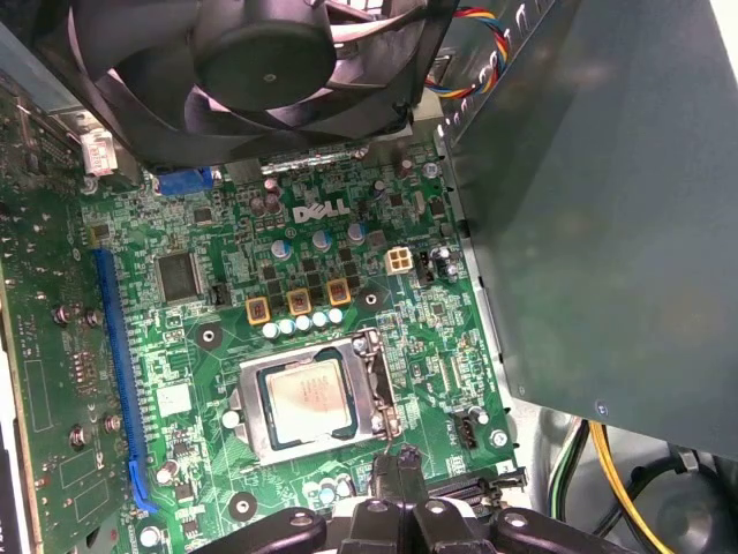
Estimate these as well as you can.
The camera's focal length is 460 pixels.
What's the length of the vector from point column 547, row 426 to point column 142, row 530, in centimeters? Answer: 19.1 centimeters
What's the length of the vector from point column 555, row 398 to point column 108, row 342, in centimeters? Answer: 18.4 centimeters
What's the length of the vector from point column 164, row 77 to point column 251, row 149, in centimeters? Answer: 4.3 centimeters
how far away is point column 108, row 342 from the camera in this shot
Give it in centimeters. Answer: 18.7 centimeters
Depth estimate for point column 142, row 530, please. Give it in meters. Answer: 0.190 meters
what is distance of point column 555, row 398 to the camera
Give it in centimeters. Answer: 18.3 centimeters
